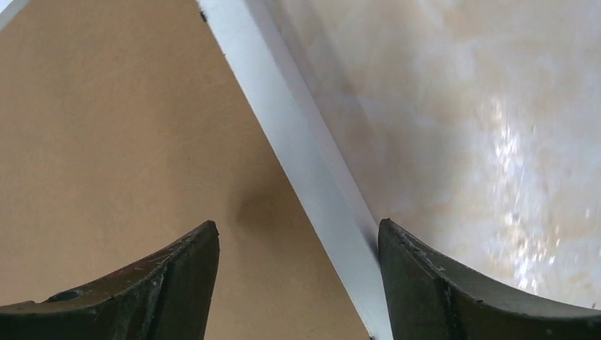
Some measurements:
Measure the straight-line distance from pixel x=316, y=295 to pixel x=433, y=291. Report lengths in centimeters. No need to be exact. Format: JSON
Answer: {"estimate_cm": 9}
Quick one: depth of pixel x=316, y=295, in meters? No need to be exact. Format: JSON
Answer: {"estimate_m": 0.17}
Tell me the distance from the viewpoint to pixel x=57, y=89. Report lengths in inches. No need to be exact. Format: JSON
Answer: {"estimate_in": 7}
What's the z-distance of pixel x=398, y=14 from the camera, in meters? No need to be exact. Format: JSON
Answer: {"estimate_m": 0.14}
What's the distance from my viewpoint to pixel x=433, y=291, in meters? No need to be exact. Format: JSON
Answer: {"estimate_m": 0.08}
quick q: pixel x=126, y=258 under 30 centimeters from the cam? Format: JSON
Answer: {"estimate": true}
